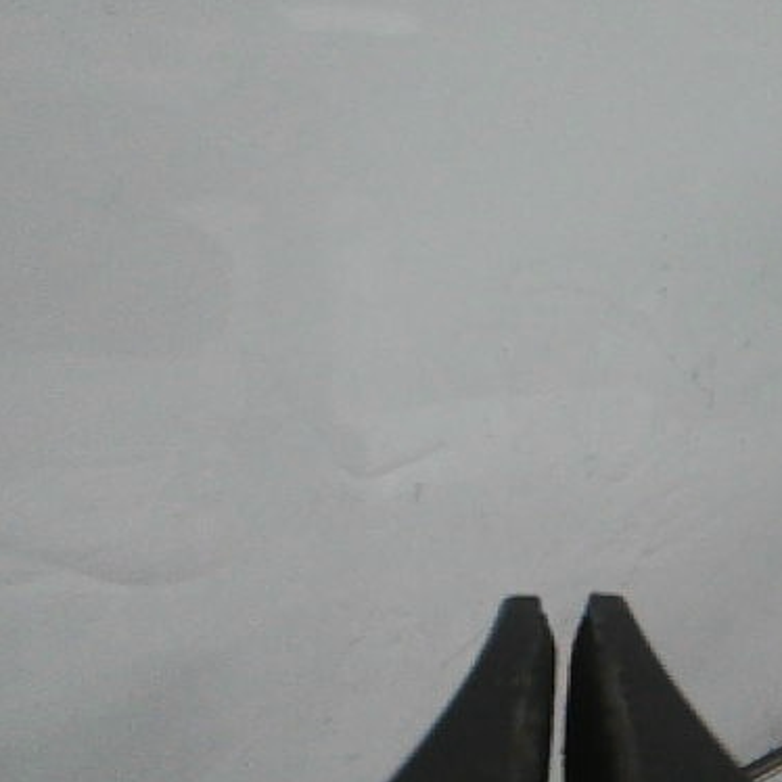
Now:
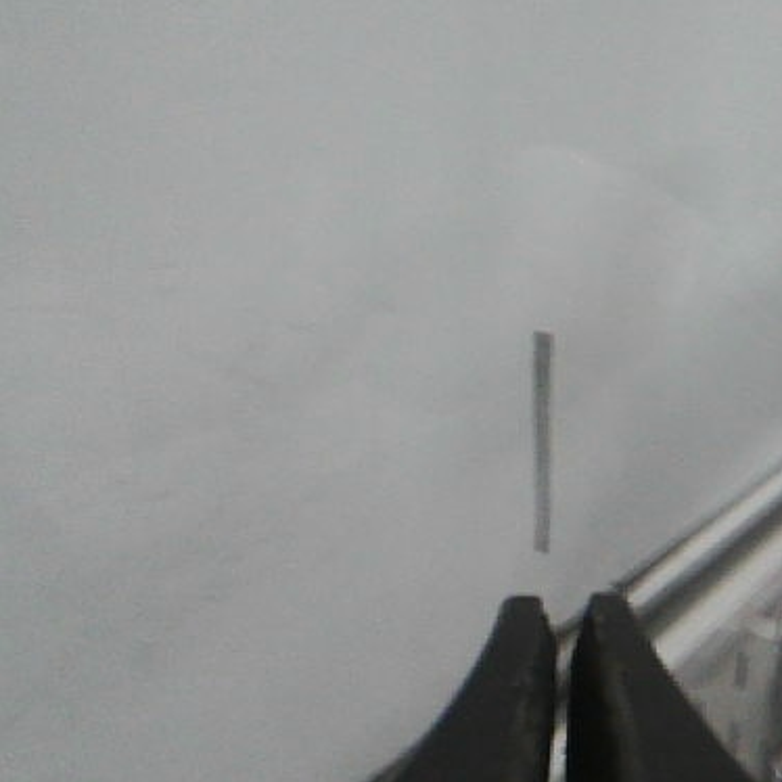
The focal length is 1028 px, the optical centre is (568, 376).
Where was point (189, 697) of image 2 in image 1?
hidden
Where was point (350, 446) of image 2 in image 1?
[763, 482]
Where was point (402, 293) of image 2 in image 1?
out of view
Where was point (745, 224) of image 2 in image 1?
out of view
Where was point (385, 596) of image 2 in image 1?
[748, 631]
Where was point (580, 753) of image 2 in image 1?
on the gripper
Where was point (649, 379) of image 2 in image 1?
out of view
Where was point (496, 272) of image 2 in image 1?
out of view
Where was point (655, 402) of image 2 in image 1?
out of view
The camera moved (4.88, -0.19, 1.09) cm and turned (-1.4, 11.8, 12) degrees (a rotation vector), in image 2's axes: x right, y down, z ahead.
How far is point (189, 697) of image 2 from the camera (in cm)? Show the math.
Match in image 1: hidden, so can't triangulate
Estimated depth ~ 21.5 cm
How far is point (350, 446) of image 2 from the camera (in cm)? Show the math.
Match in image 1: (763, 482)
Lens distortion: small
Without the rotation = (763, 482) rotated by (1.4, -11.8, -12) degrees = (565, 435)
Disparity in x = 565 - 350 = 215 px
Pixels from centre = 565 - 568 = -3 px
Depth = (focal length * move right - pixels from centre * move ahead) / disparity = (1028 * 4.88 - (-3) * 1.09) / 215 = (5016.64 - (-3.27)) / 215 = 5019.91 / 215 = 23.3 cm
